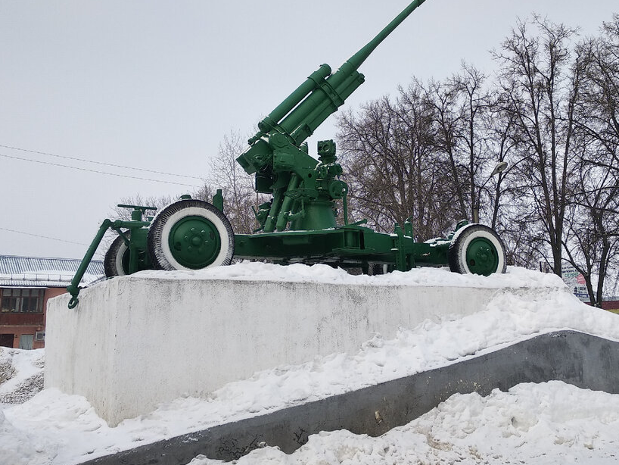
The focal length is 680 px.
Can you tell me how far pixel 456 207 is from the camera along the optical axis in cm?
2322

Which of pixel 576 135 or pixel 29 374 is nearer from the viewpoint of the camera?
pixel 29 374

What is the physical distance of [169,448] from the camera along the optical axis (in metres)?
5.55

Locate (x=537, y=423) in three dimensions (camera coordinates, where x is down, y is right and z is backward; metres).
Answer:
(1.93, 2.31, -6.88)

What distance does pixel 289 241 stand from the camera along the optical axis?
8252mm

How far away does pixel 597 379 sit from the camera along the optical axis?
8.06 meters

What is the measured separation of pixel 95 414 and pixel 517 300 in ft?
16.1

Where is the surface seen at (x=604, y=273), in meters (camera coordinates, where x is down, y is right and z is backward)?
(1.35, 9.74, -22.04)

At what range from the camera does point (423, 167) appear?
25.0m

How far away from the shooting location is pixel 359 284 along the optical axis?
7173mm

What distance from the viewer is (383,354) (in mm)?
6944

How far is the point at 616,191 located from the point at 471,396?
15886 mm

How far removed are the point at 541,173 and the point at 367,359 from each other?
53.8 ft

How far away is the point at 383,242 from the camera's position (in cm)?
855

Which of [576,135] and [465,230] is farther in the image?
[576,135]

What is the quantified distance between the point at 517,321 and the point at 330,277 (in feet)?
7.84

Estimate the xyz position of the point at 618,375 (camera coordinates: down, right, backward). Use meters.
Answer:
(1.75, 3.80, -8.25)

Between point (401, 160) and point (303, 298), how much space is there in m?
19.4

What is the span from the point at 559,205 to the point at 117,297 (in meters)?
17.6

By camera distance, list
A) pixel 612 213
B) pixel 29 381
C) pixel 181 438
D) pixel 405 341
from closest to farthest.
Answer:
pixel 181 438, pixel 405 341, pixel 29 381, pixel 612 213

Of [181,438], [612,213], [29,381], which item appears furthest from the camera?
[612,213]

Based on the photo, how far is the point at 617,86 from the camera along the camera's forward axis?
21171 mm

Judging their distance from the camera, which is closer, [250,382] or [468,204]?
[250,382]
